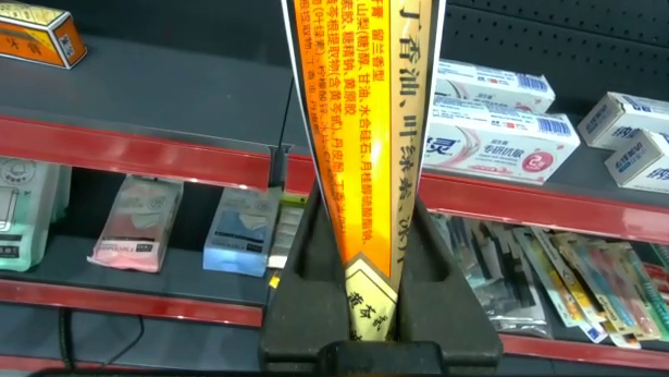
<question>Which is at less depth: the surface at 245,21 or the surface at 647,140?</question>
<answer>the surface at 647,140</answer>
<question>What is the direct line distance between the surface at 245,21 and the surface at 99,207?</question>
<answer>approximately 505 mm</answer>
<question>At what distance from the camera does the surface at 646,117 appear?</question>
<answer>approximately 407 mm</answer>
